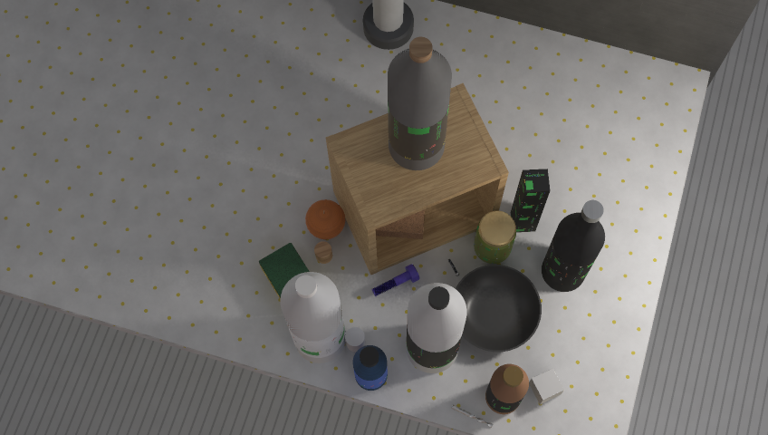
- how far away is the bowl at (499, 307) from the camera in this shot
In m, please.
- approx. 1.84 m
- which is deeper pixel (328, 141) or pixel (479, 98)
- pixel (479, 98)
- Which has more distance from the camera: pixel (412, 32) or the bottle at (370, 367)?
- pixel (412, 32)
